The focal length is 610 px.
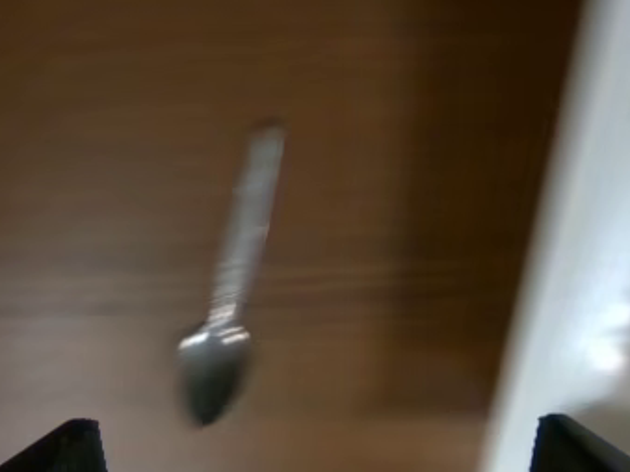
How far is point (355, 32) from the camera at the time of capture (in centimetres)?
19.4

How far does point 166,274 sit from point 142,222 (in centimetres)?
2.4

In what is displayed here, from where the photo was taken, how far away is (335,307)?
0.247 metres

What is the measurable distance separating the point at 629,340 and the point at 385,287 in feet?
0.333

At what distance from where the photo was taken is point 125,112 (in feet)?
0.701

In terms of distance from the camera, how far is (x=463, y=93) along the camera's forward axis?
200 mm

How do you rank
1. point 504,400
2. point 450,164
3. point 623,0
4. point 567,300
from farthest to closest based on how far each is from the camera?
point 504,400 → point 567,300 → point 450,164 → point 623,0

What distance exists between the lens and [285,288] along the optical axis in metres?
0.244

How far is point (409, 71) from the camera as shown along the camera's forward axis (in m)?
0.198

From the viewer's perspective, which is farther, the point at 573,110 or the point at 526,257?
the point at 526,257

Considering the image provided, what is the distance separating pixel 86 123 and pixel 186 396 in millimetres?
129

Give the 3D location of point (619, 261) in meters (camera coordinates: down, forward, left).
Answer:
(0.009, 0.224, -0.114)

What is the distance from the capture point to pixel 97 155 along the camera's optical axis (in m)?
0.222

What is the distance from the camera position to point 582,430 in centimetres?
8.4

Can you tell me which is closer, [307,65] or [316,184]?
[307,65]

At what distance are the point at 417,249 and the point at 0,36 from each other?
165 millimetres

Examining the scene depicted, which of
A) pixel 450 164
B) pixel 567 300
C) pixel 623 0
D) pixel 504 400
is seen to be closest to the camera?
pixel 623 0

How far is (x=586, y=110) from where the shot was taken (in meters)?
0.198

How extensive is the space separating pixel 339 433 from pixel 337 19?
18.5 centimetres

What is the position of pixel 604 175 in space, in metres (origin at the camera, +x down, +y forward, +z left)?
(-0.021, 0.208, -0.101)

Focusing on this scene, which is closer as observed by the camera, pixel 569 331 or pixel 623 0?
pixel 623 0

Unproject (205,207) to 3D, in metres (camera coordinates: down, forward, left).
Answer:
(-0.011, 0.229, 0.041)

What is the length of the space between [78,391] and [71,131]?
0.129m
